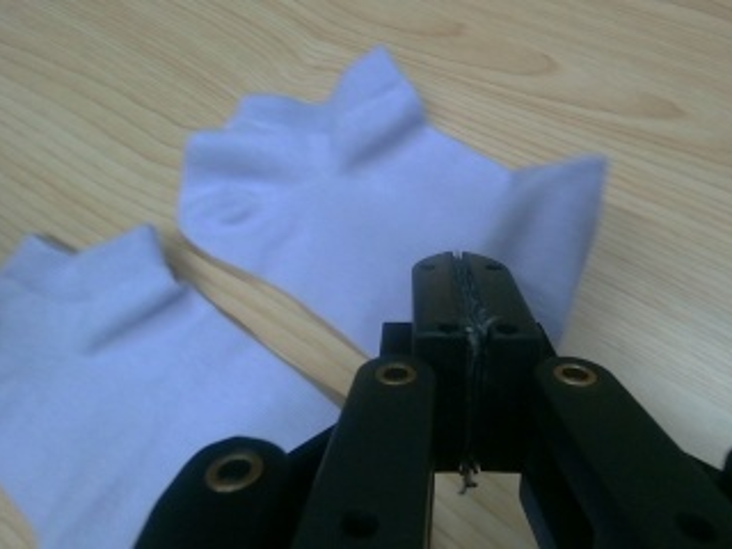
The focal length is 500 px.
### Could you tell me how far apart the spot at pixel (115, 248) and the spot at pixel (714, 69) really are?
22.7 centimetres

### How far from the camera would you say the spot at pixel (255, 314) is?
17.1 centimetres

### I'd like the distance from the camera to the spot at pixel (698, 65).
18.0 centimetres

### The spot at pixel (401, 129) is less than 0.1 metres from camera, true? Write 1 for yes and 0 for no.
0

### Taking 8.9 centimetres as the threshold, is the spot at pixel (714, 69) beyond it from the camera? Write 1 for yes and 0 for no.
1

